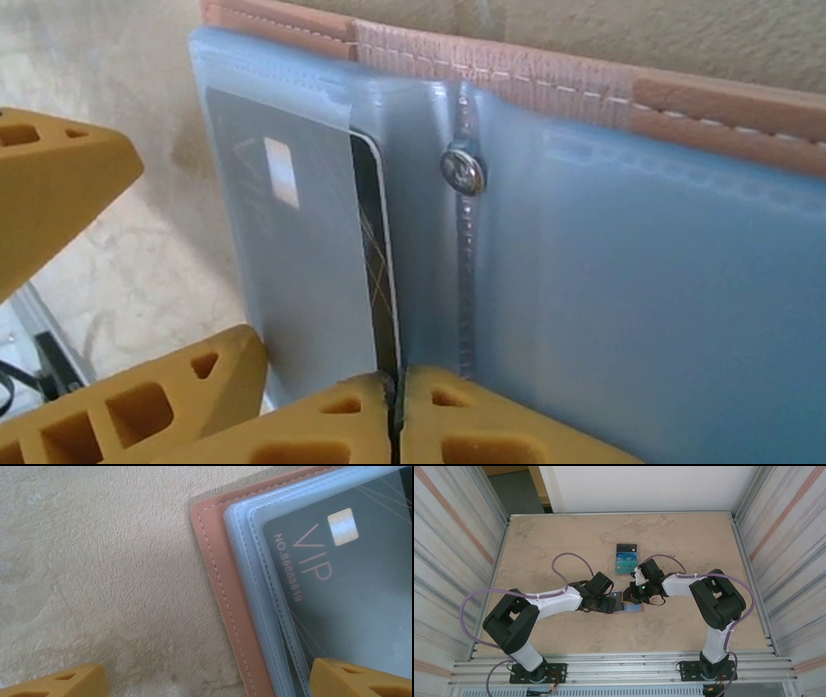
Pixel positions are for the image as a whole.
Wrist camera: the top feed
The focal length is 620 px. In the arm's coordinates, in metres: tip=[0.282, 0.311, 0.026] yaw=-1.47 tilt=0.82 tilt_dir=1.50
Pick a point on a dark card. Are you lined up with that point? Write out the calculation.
Dark card: pixel (371, 258)
Where the gripper would land, going straight down: (446, 369)
Gap right in the picture ≈ -0.010 m
Gap up in the picture ≈ 0.019 m
Picture right, in the arm's axes = (cos(yaw), sin(yaw)) = (cos(-1.47), sin(-1.47)) = (0.101, -0.995)
Picture up, in the arm's axes = (-sin(yaw), cos(yaw)) = (0.995, 0.101)
Move = gap right * picture right + gap up * picture up = -0.010 * (0.101, -0.995) + 0.019 * (0.995, 0.101) = (0.018, 0.012) m
Goal = tip + move = (0.282, 0.311) + (0.018, 0.012) = (0.300, 0.323) m
Distance to move = sqrt(0.018^2 + 0.012^2) = 0.022 m
Lined up (within 0.02 m)? 0.022 >= 0.02, so no
